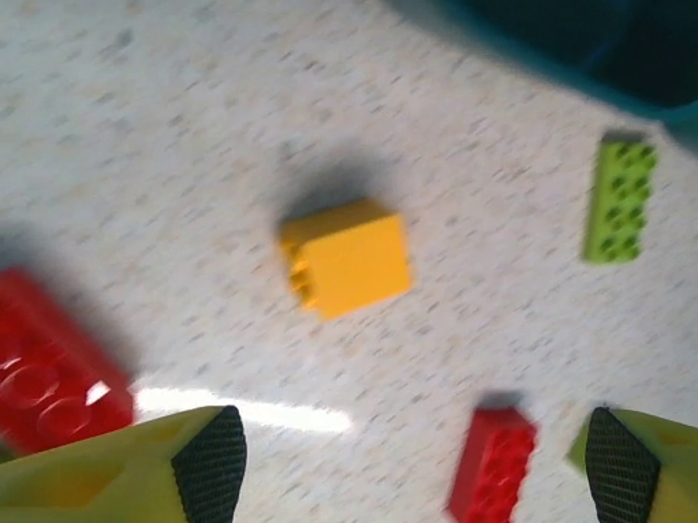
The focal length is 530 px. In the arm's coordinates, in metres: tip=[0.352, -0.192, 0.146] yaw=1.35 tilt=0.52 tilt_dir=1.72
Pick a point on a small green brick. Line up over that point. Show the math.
Small green brick: at (624, 164)
Where the gripper would land: (257, 240)
Offset right in the picture ≈ 0.180 m
Offset up in the picture ≈ 0.019 m
Picture right, in the arm's axes = (cos(yaw), sin(yaw)) = (cos(1.35), sin(1.35)) = (0.219, 0.976)
Picture up, in the arm's axes = (-sin(yaw), cos(yaw)) = (-0.976, 0.219)
Move = offset right × picture right + offset up × picture up = 0.180 × (0.219, 0.976) + 0.019 × (-0.976, 0.219) = (0.021, 0.180) m
New position = tip + move = (0.352, -0.192) + (0.021, 0.180) = (0.373, -0.012) m
Distance to move = √(0.021² + 0.180²) = 0.181 m
Lined up to begin with (within 0.02 m)? 0.181 ≥ 0.02, so no
